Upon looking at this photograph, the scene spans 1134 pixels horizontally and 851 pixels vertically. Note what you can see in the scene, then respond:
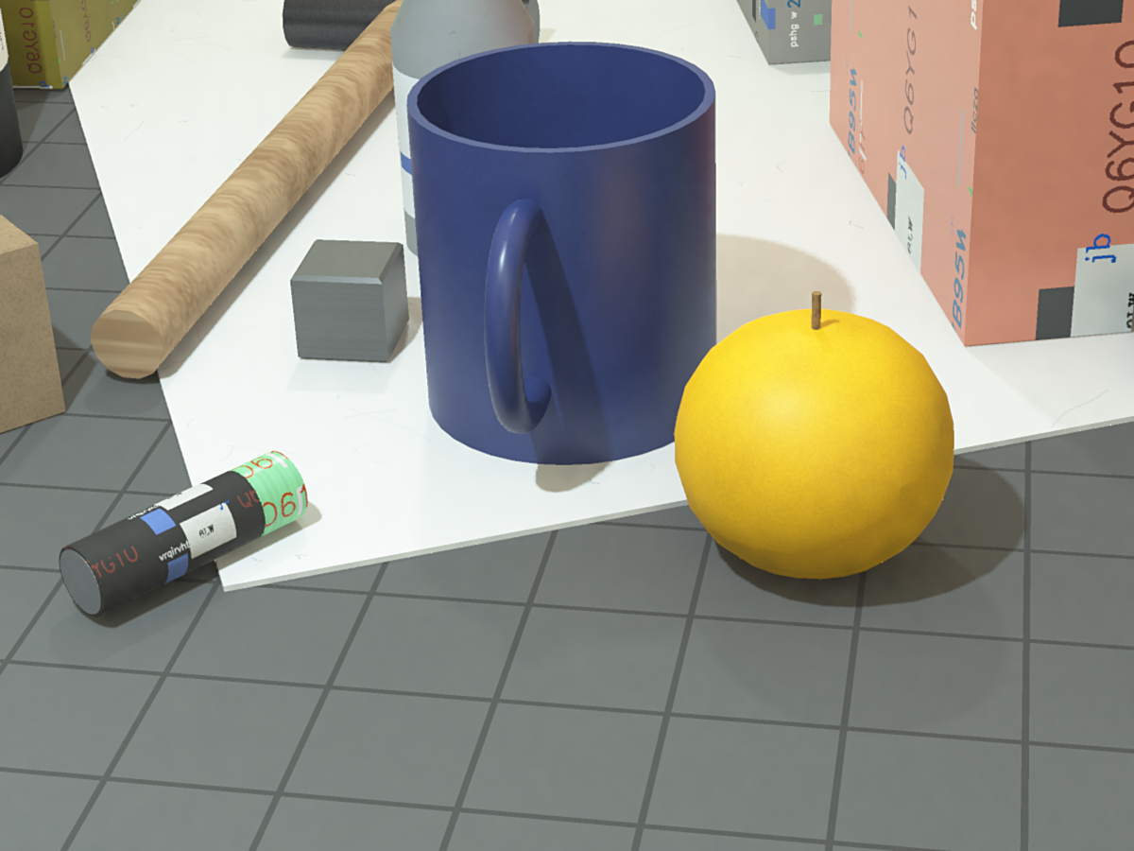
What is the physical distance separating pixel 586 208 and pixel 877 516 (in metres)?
0.12

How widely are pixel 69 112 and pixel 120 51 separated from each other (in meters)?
0.07

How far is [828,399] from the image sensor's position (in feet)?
1.90

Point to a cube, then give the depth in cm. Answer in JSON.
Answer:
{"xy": [350, 301], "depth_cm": 72.6}

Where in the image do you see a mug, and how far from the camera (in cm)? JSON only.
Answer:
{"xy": [568, 243], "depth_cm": 63.9}

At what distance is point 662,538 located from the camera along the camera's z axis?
0.64 m

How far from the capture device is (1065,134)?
69.9cm

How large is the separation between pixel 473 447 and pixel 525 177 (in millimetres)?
95

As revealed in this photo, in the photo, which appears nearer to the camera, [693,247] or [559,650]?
[559,650]

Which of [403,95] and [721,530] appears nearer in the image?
[721,530]

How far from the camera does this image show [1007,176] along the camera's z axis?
0.70m

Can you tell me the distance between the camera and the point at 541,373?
66.0cm

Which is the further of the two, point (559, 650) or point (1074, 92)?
point (1074, 92)

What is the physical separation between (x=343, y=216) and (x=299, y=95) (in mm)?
131

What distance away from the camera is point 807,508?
22.85 inches

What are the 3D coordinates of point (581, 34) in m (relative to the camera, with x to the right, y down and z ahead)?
(0.007, -0.175, 1.009)

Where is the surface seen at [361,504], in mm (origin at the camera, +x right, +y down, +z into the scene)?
(-60, 23, 658)

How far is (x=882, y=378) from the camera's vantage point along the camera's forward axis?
22.99 inches

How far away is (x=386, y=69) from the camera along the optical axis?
3.037 feet
